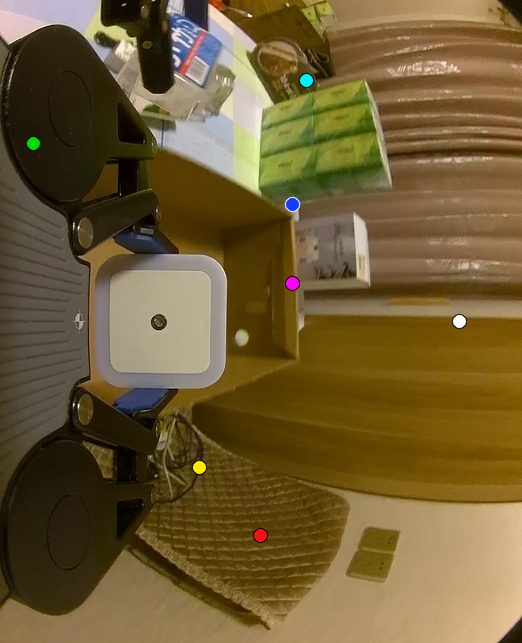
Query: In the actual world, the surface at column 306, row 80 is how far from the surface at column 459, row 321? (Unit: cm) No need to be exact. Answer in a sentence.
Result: It's about 69 cm.
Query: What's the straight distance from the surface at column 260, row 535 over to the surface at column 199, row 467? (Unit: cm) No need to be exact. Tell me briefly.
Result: Around 26 cm, point to point.
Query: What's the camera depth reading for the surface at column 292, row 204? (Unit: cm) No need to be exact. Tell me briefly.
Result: Somewhere near 69 cm.
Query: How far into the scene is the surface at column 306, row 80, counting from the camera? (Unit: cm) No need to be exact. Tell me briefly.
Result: Close to 57 cm.
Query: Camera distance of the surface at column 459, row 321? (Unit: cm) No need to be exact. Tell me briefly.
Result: 55 cm.
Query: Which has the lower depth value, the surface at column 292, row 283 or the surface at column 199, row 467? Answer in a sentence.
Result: The surface at column 292, row 283 sits closer.
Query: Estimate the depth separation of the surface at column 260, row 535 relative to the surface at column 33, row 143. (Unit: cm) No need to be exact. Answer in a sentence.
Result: The surface at column 260, row 535 is farther by 48 cm.
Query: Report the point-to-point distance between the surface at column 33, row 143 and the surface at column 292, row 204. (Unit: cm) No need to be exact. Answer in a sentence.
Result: I get 72 cm.
